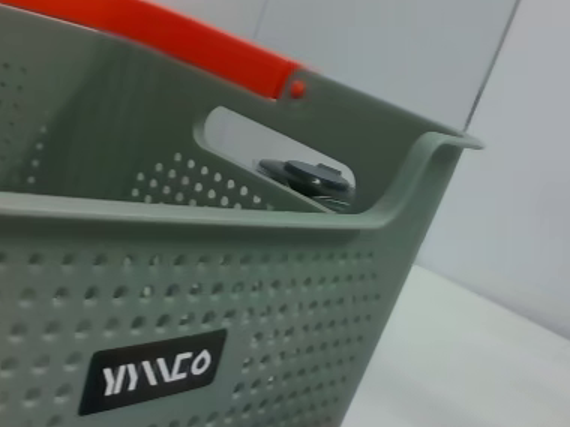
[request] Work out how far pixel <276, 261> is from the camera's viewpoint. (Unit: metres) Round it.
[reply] 0.31 metres
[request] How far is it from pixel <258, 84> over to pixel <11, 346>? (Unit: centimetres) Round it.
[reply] 29 centimetres
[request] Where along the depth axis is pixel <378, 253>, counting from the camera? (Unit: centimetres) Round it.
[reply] 37 centimetres
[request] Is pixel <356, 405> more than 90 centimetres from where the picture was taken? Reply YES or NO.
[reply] NO
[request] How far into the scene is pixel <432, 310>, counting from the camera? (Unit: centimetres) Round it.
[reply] 86 centimetres
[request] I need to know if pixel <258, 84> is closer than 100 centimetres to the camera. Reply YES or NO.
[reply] YES
